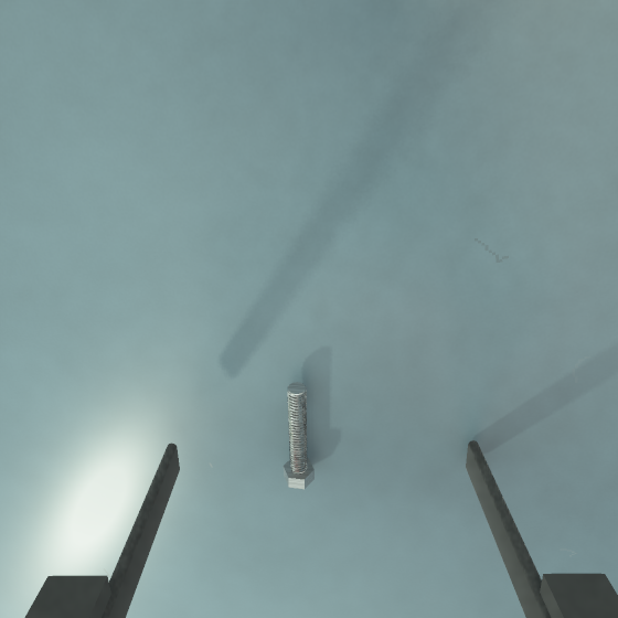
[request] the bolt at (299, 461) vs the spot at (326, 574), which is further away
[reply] The spot at (326, 574)
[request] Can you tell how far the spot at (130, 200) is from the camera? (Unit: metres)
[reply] 0.142 m
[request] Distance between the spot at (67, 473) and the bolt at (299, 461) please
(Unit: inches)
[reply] 4.0 in
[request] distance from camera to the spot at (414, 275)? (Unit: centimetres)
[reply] 14.2 cm
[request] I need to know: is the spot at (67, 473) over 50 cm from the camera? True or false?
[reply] False
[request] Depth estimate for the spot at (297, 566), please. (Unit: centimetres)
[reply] 22.6 cm
